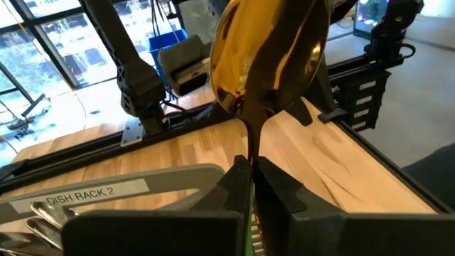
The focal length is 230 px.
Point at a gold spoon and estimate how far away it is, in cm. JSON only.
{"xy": [269, 43], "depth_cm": 8.9}
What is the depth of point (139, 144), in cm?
52.6
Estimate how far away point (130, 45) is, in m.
0.420
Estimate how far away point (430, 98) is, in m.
1.409
